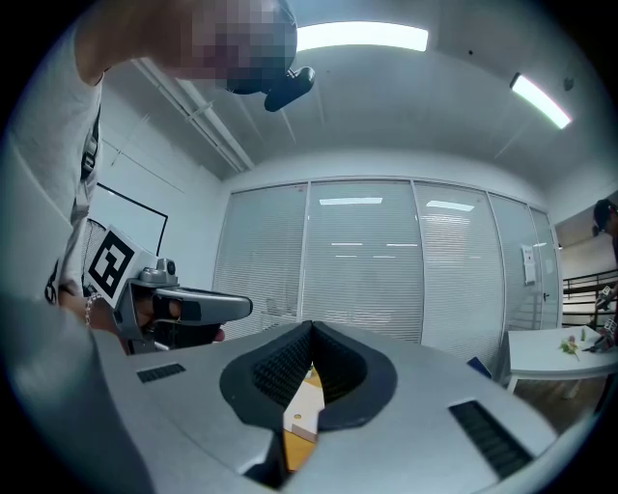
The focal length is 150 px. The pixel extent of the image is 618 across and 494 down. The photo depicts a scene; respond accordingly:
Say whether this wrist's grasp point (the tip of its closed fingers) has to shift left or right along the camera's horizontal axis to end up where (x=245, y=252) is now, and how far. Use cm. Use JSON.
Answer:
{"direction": "left", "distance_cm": 71.3}

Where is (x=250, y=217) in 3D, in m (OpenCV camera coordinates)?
(-0.712, -0.328, 1.632)

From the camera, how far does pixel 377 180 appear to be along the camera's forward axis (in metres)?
1.404

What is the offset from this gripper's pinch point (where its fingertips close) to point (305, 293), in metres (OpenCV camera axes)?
(-0.041, 0.389, 1.178)

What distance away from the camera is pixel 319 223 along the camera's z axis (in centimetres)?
142.1

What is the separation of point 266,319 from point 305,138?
2.313 metres

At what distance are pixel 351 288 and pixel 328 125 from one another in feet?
7.186

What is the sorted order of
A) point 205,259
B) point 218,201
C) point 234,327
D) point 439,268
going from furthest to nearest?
1. point 218,201
2. point 205,259
3. point 234,327
4. point 439,268

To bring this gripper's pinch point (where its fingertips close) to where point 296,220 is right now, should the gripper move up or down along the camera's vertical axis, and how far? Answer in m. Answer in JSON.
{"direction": "up", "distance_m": 0.310}

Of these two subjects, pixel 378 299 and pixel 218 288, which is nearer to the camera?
pixel 378 299

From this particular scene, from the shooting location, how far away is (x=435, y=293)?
101.4 centimetres

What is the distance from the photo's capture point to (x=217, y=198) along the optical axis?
6.049 ft

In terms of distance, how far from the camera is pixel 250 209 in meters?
1.661

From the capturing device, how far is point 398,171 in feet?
4.501

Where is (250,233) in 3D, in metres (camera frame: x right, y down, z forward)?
(-0.682, -0.128, 1.574)

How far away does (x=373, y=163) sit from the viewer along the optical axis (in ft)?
4.789

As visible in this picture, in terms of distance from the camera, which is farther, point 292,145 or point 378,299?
point 292,145

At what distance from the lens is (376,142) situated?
5.035ft

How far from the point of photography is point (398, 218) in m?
1.261

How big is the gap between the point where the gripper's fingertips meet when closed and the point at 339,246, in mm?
1247

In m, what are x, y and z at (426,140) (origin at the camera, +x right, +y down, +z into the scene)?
(1.568, -1.429, 1.408)

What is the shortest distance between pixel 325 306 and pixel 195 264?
1.659m

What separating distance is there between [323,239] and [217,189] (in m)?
1.785

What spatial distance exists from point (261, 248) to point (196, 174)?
1.399 meters

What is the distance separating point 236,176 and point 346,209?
165.5cm

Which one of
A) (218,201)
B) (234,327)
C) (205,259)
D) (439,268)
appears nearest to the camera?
(439,268)

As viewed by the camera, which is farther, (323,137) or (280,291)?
(323,137)
